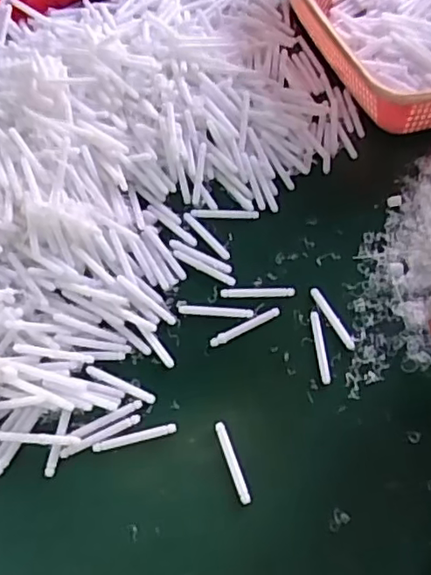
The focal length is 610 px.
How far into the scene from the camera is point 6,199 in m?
0.522

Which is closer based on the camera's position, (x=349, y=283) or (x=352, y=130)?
(x=349, y=283)

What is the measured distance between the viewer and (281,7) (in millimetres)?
652

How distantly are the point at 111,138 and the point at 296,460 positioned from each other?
32.1 cm

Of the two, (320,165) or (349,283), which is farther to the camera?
(320,165)

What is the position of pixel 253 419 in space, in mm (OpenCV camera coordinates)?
(29, 96, 445)

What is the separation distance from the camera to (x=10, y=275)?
0.508 meters

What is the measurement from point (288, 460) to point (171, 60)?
15.01 inches

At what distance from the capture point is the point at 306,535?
1.324ft

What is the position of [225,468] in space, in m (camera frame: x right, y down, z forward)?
(0.008, 0.127, 0.430)

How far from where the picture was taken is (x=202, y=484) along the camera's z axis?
426mm

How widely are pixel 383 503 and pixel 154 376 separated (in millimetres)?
190

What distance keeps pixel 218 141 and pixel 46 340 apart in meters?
0.228

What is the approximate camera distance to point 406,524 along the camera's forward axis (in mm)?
397

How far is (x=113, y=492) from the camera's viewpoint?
16.97 inches

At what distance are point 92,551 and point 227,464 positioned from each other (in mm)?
104

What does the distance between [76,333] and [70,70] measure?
254 millimetres

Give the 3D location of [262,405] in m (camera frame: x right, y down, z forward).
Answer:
(0.036, 0.088, 0.450)

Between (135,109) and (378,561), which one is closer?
(378,561)

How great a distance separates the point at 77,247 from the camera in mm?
509

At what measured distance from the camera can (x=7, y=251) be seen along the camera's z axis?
20.37 inches

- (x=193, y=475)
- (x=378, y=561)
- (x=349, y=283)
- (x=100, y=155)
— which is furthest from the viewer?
(x=100, y=155)

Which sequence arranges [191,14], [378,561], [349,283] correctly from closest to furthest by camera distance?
[378,561]
[349,283]
[191,14]
